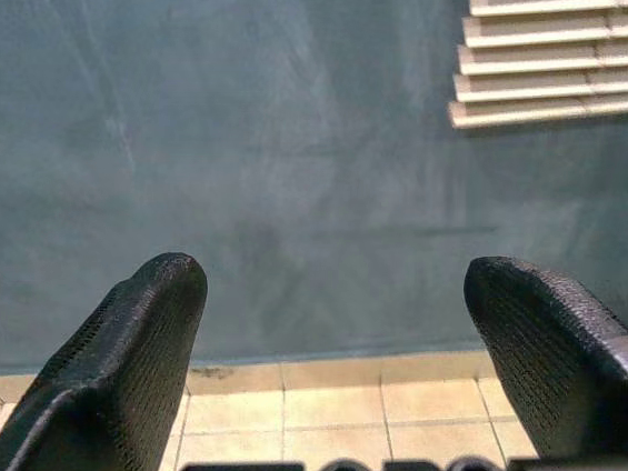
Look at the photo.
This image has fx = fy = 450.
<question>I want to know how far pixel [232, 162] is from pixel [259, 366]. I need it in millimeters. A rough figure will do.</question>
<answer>418 mm</answer>
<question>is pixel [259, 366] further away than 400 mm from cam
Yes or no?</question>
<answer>yes</answer>
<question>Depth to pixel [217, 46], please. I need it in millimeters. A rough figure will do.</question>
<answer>471 mm</answer>
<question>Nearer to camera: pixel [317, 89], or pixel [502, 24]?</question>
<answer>pixel [502, 24]</answer>
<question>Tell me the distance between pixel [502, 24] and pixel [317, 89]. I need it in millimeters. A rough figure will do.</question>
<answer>194 mm</answer>
